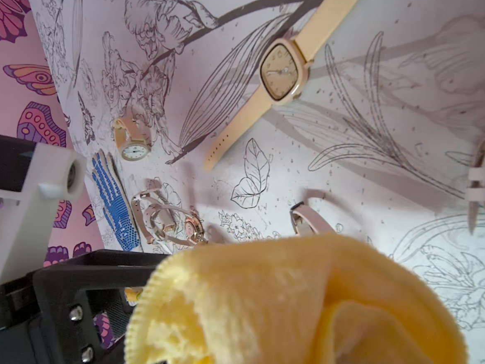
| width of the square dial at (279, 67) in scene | 2.7 centimetres |
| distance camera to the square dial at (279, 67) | 18.1 centimetres |
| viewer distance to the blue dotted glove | 49.3 centimetres |
